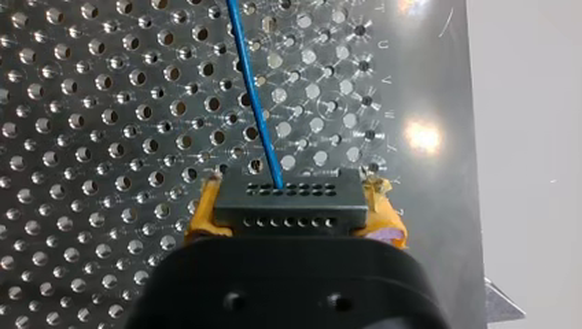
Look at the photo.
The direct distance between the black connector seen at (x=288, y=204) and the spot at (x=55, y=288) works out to 9.2 inches.
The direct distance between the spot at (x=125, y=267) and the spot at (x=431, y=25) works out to 9.8 inches.
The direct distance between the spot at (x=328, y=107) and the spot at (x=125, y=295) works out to 7.2 inches.
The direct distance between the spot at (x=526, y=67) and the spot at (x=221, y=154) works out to 7.9 inches.
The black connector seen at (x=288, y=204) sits 4.4 inches from the camera.
